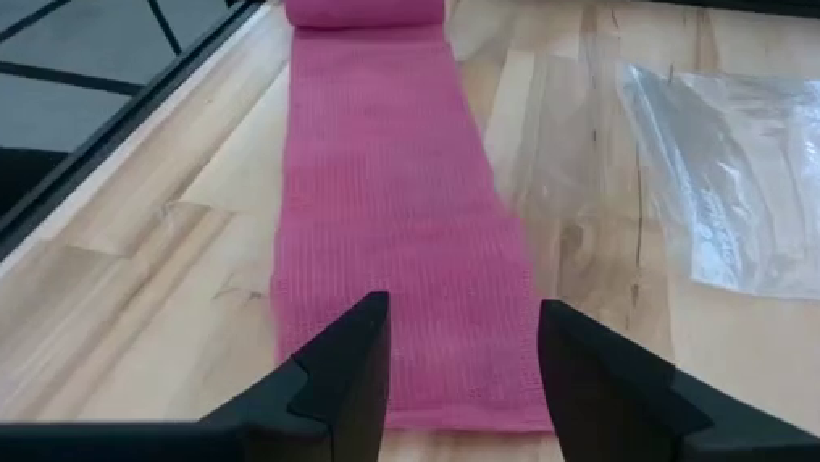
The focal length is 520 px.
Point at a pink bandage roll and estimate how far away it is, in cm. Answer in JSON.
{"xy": [401, 225], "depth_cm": 22.5}
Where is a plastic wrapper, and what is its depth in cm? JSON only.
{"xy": [791, 159], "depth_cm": 25.7}
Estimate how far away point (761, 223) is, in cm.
22.8
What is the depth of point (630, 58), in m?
0.324
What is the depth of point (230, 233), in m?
0.228
